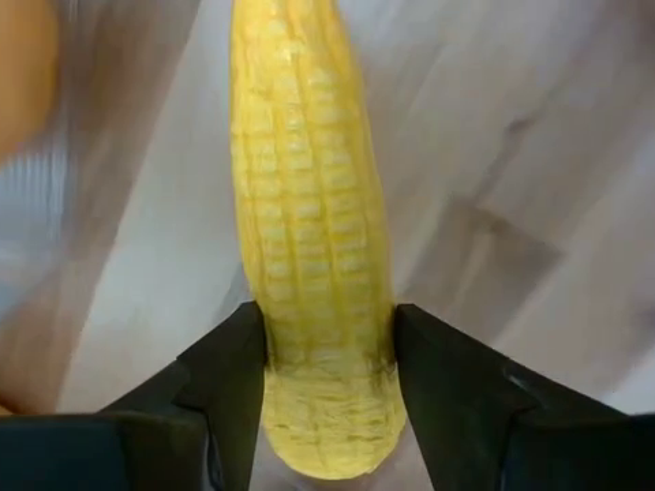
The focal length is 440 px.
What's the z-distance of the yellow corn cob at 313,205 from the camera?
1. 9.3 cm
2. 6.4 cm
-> 1.
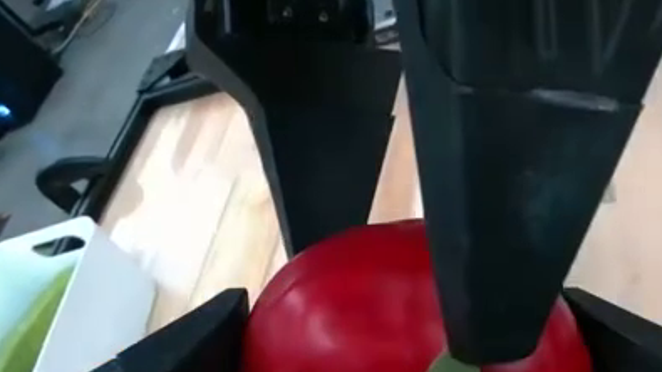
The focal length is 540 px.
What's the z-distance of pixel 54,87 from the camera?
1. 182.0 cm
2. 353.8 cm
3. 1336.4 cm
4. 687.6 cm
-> 2.
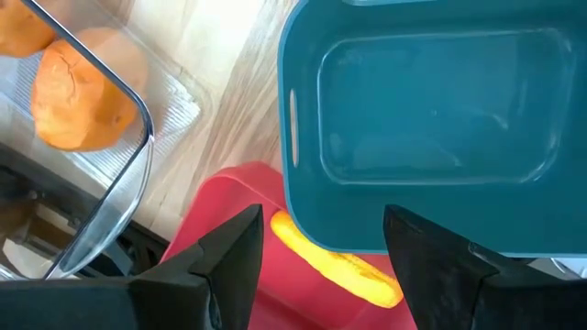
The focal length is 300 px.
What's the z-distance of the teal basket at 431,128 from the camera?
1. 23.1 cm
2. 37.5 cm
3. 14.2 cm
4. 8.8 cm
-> 1.
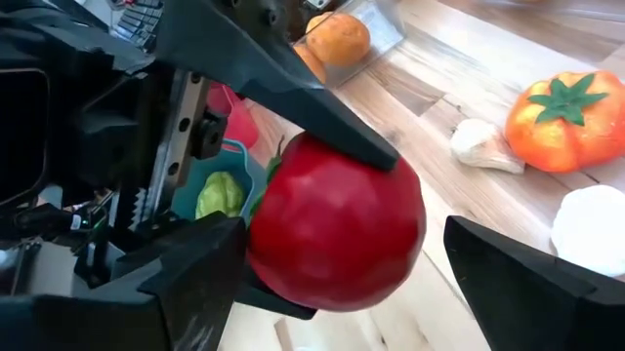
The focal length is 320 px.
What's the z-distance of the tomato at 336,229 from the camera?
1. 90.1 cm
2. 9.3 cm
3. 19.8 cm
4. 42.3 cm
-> 2.
